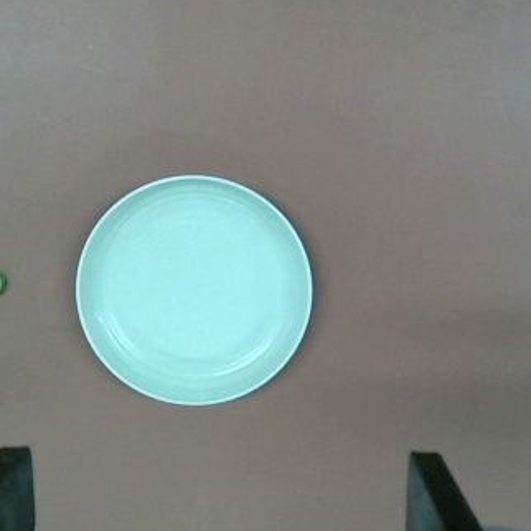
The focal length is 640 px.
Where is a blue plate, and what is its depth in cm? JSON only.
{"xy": [192, 271], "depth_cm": 55.6}
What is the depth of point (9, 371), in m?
0.571
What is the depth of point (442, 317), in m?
0.570
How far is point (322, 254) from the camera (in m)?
0.561
